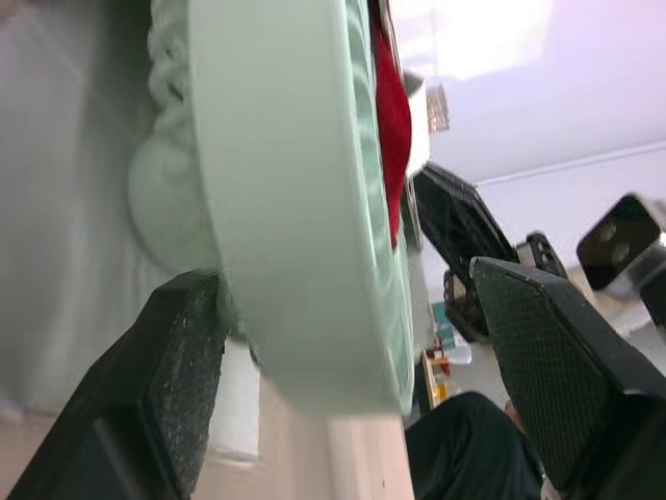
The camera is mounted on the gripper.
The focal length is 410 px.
What is the distance between the camera and point (316, 126)? 6.3 cm
What distance is point (505, 282) from the camera at? 8.6 cm
Where along the depth axis is point (260, 67), counting from the camera? 6.3 cm
